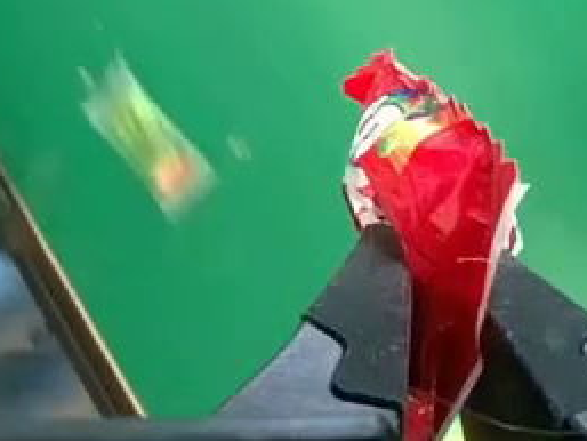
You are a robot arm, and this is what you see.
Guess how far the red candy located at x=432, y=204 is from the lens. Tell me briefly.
8.9 centimeters, roughly.
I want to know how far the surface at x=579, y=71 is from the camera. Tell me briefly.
Its depth is about 31.3 centimeters.
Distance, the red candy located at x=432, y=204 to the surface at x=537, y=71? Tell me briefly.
roughly 25.6 centimeters
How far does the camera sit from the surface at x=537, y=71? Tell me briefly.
The surface at x=537, y=71 sits about 31.9 centimeters away.
